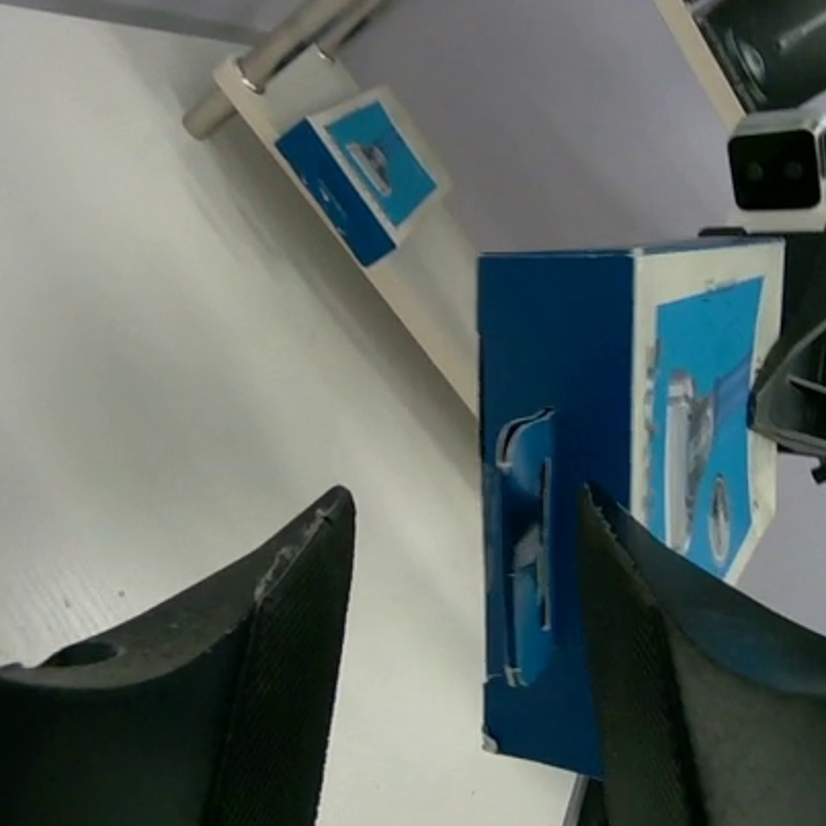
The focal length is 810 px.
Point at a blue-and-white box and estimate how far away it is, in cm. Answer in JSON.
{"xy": [359, 156], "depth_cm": 61.2}
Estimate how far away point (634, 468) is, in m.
0.165
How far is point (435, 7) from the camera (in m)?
0.880
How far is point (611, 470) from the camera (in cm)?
16.4
